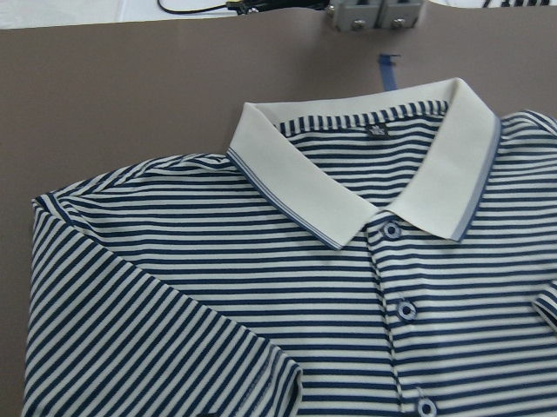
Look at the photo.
**Question:** Is the spot at pixel column 413, row 356 farther from the camera than the spot at pixel column 64, row 43, or is it the other way around? Answer in JSON.
**Answer:** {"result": "spot at pixel column 64, row 43"}

**Question:** What's the z-distance of the spot at pixel column 536, row 170 from the camera in inches? Answer in JSON.
**Answer:** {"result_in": 10.9}

**Question:** How far back from the lens is the spot at pixel column 310, row 41 in inches? Answer in JSON.
**Answer:** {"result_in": 12.9}

**Question:** Do you think the spot at pixel column 332, row 93 or the spot at pixel column 243, row 327 is closer to the camera? Answer in JSON.
**Answer:** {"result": "spot at pixel column 243, row 327"}

**Question:** How much distance separates the camera from the spot at pixel column 278, row 403 in inches? Answer in JSON.
**Answer:** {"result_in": 8.0}

**Question:** I want to know how far the spot at pixel column 536, row 170 is from the spot at pixel column 243, row 327. Give it in inches. Answer in JSON.
**Answer:** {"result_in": 8.8}

**Question:** Checking: how far is the spot at pixel column 332, row 93 from the spot at pixel column 64, row 43 in inches? Answer in JSON.
**Answer:** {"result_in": 8.4}

